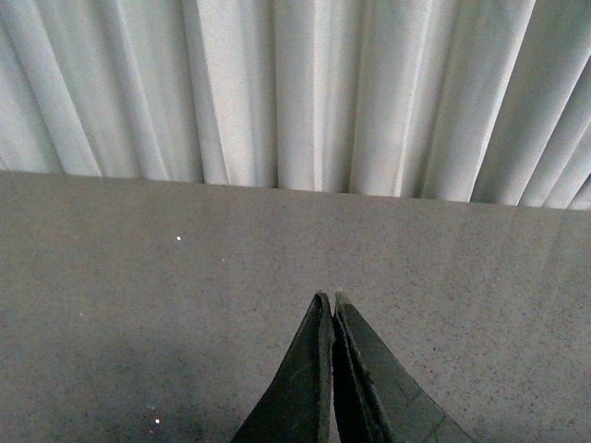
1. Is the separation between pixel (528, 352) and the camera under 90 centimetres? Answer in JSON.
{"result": true}
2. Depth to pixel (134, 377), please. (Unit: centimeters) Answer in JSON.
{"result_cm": 34.0}
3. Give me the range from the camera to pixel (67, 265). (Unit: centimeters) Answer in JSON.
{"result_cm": 47.9}
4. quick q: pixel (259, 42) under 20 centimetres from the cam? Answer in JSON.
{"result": false}
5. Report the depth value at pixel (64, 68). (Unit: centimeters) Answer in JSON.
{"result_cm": 57.1}
